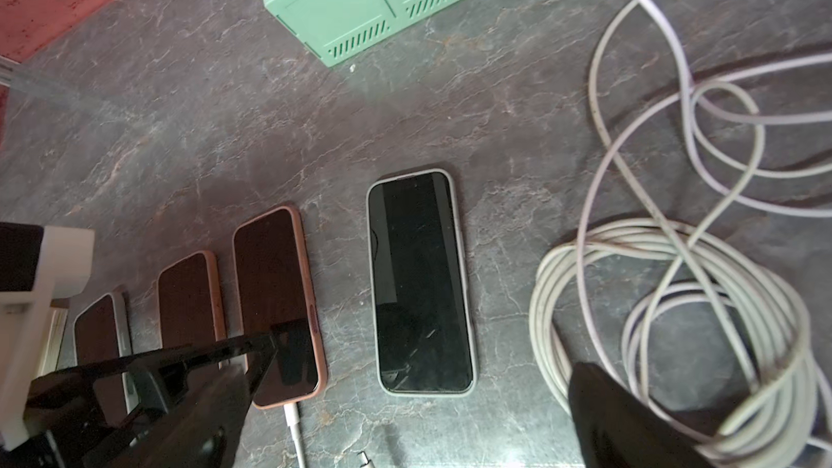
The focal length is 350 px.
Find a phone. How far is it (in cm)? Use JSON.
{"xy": [424, 331], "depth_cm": 25.0}
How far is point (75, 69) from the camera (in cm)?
54.1
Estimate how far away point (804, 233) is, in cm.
18.9
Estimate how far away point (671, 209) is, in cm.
21.5
